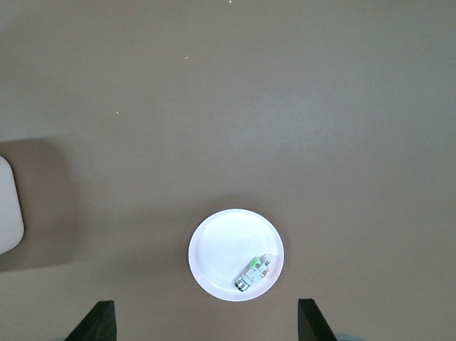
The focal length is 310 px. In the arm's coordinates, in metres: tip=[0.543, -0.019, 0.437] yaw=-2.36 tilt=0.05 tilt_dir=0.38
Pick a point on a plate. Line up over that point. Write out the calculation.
Plate: at (234, 235)
Going straight down, the gripper lands at: (231, 202)
Offset right in the picture ≈ 0.005 m
Offset up in the picture ≈ -0.066 m
Picture right, in the arm's axes = (cos(yaw), sin(yaw)) = (cos(-2.36), sin(-2.36)) = (-0.710, -0.704)
Picture up, in the arm's axes = (-sin(yaw), cos(yaw)) = (0.704, -0.710)
Move = offset right × picture right + offset up × picture up = 0.005 × (-0.710, -0.704) + (-0.066) × (0.704, -0.710) = (-0.050, 0.043) m
New position = tip + move = (0.543, -0.019) + (-0.050, 0.043) = (0.493, 0.024) m
Distance to move = √((-0.050)² + 0.043²) = 0.066 m
Lined up before moving (within 0.02 m)? 0.066 ≥ 0.02, so no
